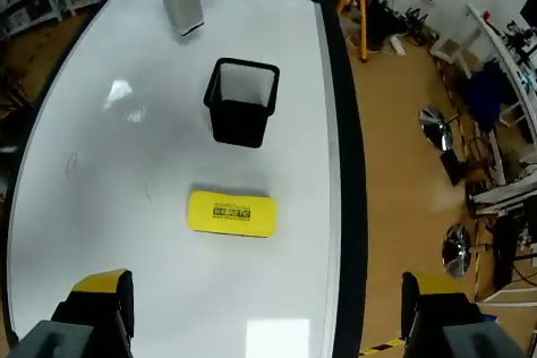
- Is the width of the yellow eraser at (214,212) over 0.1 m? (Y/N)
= N
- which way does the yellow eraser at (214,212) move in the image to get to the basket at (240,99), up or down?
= up
